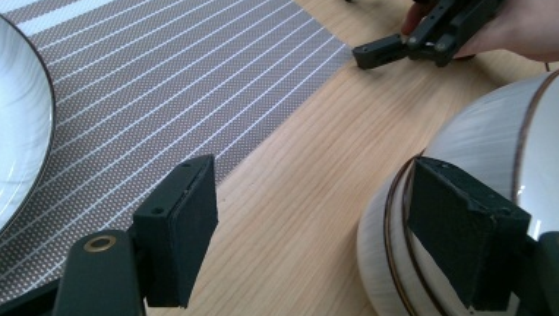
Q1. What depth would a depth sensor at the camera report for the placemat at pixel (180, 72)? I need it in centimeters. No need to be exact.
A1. about 22 centimetres

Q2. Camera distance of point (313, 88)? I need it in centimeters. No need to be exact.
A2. about 25 centimetres

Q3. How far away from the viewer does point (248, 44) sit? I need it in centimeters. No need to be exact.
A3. about 25 centimetres

